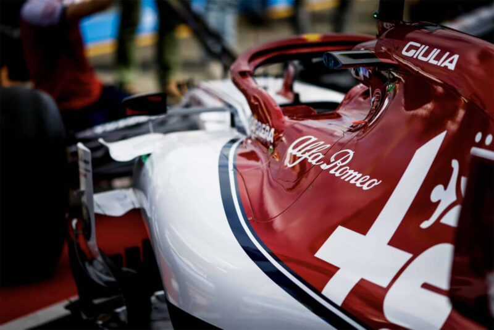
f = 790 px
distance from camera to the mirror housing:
347 cm.
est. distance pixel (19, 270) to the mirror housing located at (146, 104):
118 cm.
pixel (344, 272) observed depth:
236 cm.
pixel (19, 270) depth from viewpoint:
397 cm.
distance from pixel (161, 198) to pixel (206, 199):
21 cm.
